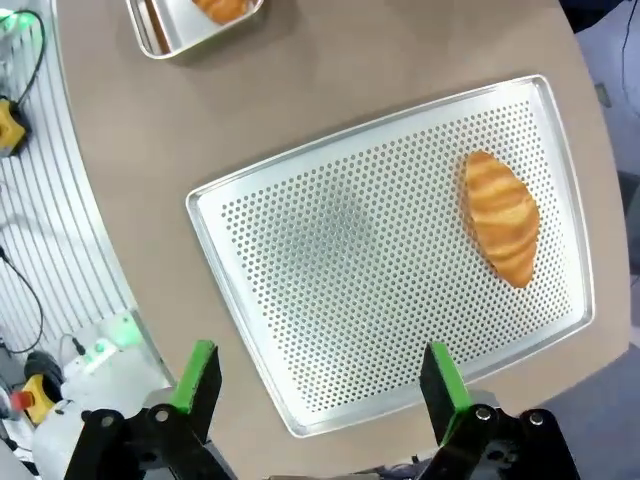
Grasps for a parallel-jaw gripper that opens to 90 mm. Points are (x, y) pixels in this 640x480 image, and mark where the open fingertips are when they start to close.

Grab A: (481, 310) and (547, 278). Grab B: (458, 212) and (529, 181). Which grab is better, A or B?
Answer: B

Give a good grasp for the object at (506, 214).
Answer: [[462, 225], [535, 196]]

